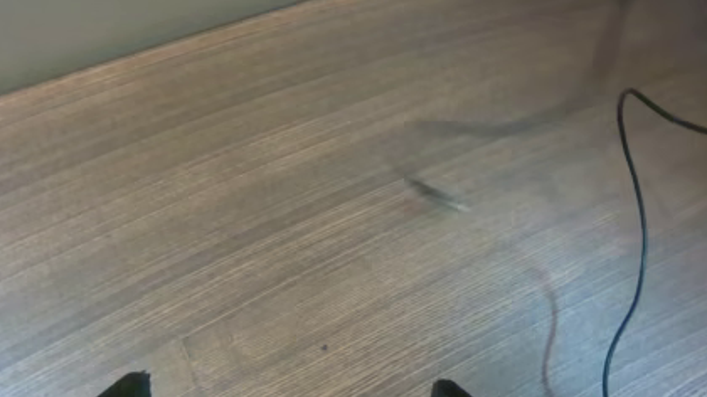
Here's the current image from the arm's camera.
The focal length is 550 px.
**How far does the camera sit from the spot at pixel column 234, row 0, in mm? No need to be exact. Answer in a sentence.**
That's 563 mm.

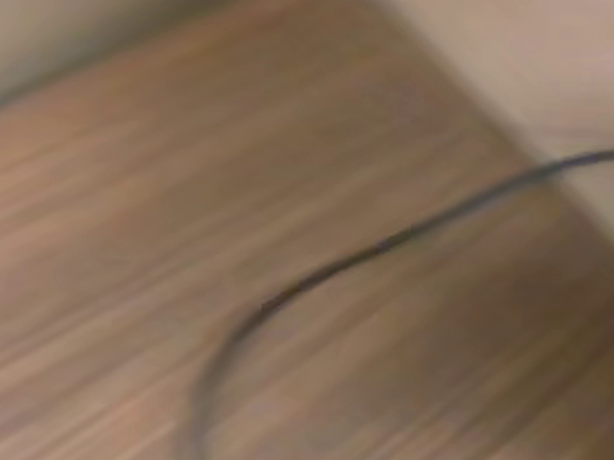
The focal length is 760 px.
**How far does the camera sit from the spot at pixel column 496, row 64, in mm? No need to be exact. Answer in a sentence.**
That's 402 mm.

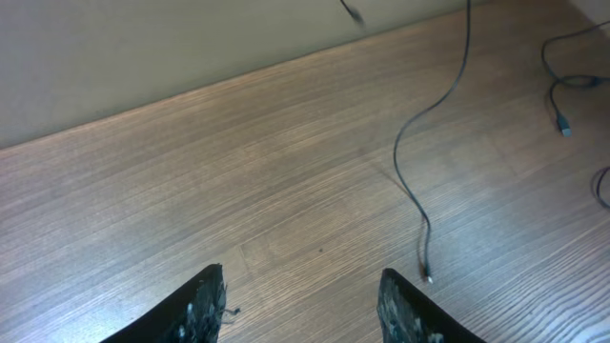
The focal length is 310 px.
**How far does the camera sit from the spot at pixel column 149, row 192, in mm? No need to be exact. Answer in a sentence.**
That's 456 mm.

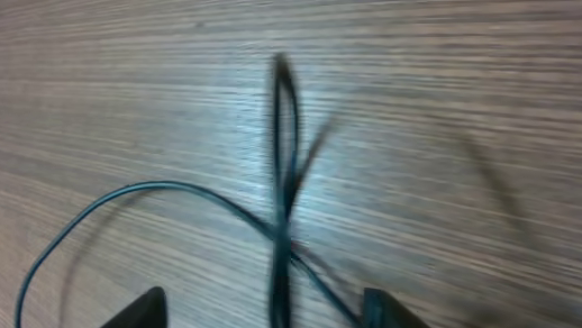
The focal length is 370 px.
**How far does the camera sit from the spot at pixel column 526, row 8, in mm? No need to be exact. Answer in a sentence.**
That's 117 mm.

